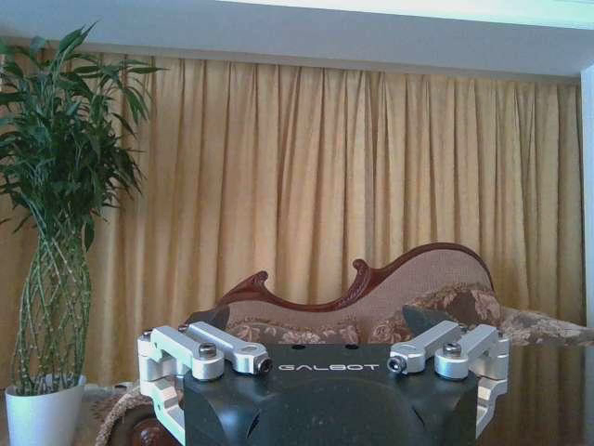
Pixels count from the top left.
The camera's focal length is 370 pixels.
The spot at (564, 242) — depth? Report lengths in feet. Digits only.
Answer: 9.2
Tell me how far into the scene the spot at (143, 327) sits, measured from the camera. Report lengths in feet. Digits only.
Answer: 7.3
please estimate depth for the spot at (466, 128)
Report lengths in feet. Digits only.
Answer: 9.1
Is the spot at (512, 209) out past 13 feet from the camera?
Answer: Nope.
